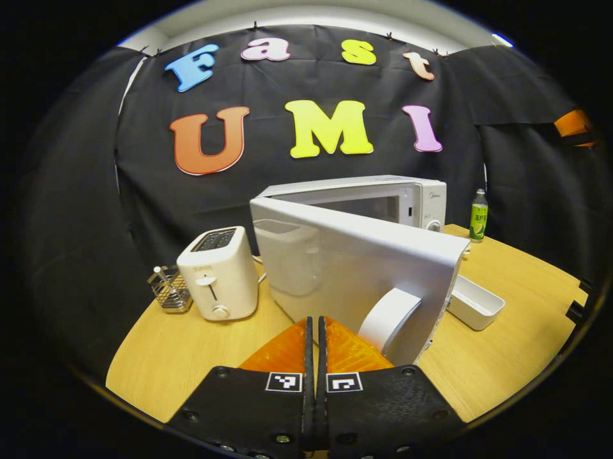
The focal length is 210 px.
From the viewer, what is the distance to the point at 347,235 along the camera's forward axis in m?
0.147

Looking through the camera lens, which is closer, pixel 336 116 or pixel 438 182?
pixel 438 182

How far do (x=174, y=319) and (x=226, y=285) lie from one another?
7.29 inches

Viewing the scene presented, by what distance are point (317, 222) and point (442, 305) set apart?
0.408 feet

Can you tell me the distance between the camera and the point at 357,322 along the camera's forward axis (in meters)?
0.160

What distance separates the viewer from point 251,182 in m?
0.682

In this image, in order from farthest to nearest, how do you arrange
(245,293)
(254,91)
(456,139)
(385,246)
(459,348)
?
(456,139), (254,91), (245,293), (459,348), (385,246)

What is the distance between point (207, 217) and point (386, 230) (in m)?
0.671

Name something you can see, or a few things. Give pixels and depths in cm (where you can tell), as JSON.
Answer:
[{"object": "curved white door handle", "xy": [388, 317], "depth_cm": 10.3}, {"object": "small wire basket", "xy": [170, 290]}, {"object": "white toaster", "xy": [218, 274], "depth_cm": 31.3}]

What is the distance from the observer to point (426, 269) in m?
0.097

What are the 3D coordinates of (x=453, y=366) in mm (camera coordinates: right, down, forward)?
(199, 216, 162)

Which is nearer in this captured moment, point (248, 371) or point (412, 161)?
point (248, 371)

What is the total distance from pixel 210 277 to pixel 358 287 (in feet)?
0.859

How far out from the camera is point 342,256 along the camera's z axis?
157mm

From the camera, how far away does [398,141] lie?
75.1 centimetres

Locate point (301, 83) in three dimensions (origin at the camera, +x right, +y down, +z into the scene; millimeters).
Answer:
(-34, -679, 634)

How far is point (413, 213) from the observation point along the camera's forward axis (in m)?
0.388

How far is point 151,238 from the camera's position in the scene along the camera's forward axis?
0.617 meters
